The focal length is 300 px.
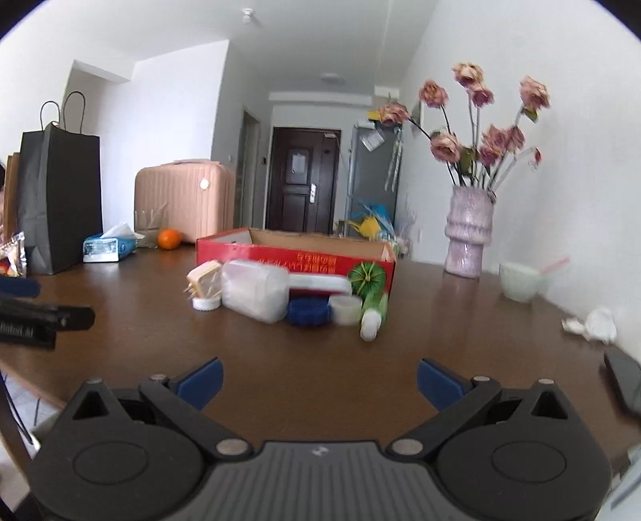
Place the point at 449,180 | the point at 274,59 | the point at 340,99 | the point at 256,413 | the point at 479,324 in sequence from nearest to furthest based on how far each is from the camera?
the point at 256,413 → the point at 479,324 → the point at 449,180 → the point at 274,59 → the point at 340,99

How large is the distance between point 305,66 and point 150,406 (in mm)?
4088

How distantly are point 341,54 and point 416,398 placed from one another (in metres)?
3.615

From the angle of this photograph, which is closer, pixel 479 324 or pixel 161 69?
pixel 479 324

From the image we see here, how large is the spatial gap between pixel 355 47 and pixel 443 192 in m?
2.222

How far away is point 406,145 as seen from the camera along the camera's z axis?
2.620 metres

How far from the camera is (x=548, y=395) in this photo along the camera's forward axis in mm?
66

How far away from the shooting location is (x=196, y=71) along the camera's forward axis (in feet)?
7.705

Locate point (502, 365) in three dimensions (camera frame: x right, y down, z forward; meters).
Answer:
(0.203, 0.085, 0.281)

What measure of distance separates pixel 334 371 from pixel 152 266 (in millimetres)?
469

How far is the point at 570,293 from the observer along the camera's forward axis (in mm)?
489

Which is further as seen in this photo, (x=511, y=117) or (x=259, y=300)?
(x=511, y=117)

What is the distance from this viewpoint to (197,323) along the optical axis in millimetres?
322

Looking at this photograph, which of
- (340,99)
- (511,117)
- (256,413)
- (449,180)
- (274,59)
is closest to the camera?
(256,413)

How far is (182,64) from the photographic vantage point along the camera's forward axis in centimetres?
232.2

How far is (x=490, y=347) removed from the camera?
32.2cm

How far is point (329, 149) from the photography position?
4.539 metres

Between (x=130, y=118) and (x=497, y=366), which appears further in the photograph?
(x=130, y=118)

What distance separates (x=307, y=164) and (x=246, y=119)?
4.592ft

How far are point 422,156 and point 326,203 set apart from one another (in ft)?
9.484

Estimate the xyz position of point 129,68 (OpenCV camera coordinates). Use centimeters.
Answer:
(-233.3, -268.3, 227.6)

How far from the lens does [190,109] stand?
8.141 feet

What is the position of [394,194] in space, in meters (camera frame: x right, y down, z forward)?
(0.790, -1.030, 3.057)
